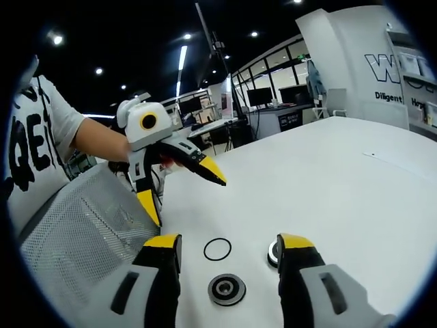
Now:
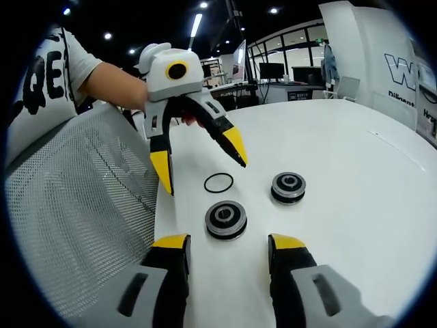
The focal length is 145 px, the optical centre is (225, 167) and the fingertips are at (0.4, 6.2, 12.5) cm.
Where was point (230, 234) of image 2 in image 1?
[232, 303]
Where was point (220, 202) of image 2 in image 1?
[220, 275]
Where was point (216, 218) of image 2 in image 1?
[217, 291]
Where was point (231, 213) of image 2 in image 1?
[231, 287]
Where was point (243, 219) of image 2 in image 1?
[242, 289]
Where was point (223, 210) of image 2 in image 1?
[223, 284]
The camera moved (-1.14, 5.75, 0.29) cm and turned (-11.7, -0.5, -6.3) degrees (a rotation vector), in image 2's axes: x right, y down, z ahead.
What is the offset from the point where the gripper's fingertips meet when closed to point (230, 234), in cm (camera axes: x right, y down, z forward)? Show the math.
Same point in image 1: (232, 303)
Lens distortion: too large to triangulate
Depth ~ 12.4 cm
Right of the camera ~ 0.5 cm
Down from the camera ~ 6.2 cm
From the fingertips = (right, down, depth) - fingertips = (0.5, 6.2, 12.4) - (0.4, 6.2, 12.5) = (0.1, 0.0, -0.1) cm
If I closed now, would that point be between the fingertips? yes
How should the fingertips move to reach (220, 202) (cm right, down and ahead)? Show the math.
Same point in image 1: (220, 275)
Lens distortion: too large to triangulate
Depth ~ 15.4 cm
Right of the camera = (x - centre x) * depth / focal length = (220 - 225) * 15.4 / 145 = -0.5 cm
Down from the camera = (y - centre y) * depth / focal length = (202 - 167) * 15.4 / 145 = 3.7 cm
From the fingertips = (right, down, depth) - fingertips = (-0.5, 3.7, 15.4) - (0.4, 6.2, 12.5) = (-0.9, -2.5, 2.9) cm
If I closed now, would that point be between the fingertips? no
